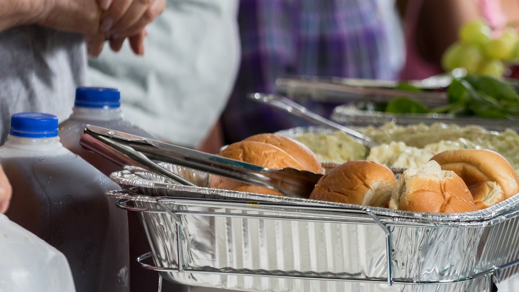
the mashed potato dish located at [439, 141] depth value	195.0 cm
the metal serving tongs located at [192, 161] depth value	164.8 cm
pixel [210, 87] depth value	246.1 cm
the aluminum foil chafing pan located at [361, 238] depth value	159.9 cm
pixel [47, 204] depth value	167.0 cm
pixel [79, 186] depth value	169.3 cm
